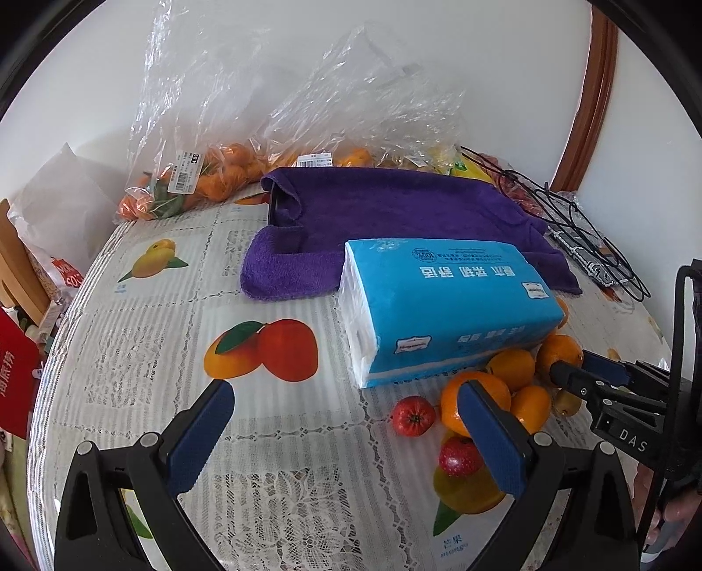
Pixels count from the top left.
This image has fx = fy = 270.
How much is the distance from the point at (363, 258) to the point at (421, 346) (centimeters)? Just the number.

6.5

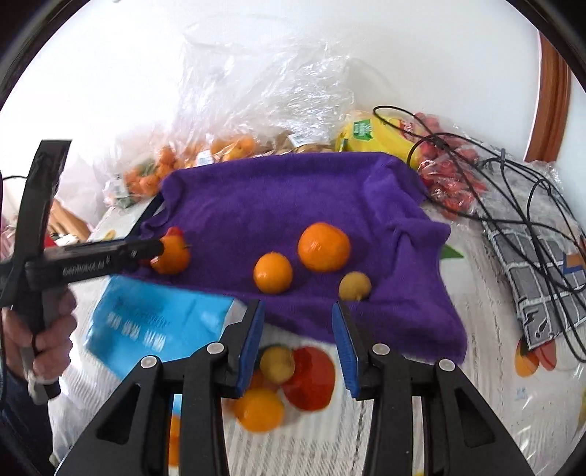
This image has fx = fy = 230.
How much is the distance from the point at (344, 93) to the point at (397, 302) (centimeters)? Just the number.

26.9

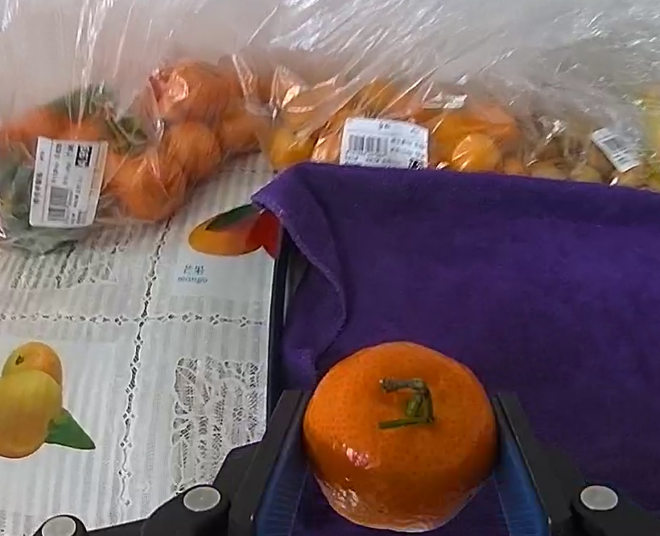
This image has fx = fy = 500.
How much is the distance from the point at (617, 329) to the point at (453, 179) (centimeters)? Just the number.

13.0

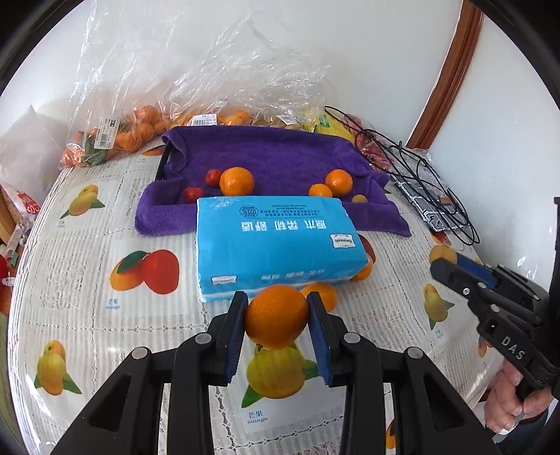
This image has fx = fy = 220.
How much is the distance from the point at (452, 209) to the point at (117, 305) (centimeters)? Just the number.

68.6

